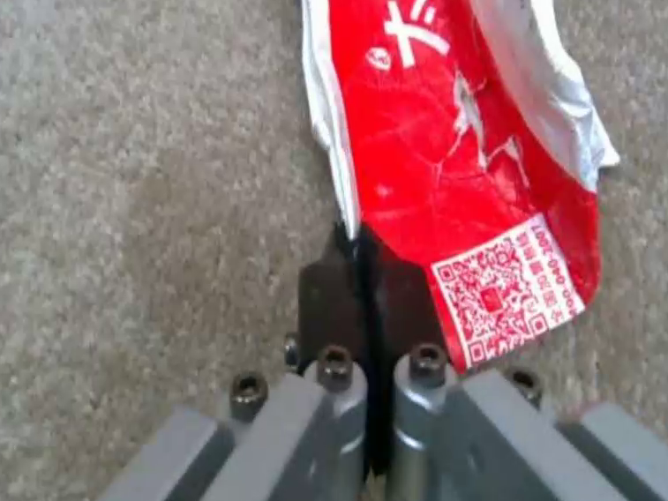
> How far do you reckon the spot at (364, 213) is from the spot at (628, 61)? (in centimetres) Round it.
Around 12cm
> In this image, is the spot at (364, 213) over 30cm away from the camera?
No
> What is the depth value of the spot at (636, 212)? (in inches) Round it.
Around 6in
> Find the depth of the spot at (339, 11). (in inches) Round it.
Around 6in
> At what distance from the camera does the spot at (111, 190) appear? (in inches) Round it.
Around 5in
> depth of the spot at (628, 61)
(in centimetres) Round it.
Around 17cm
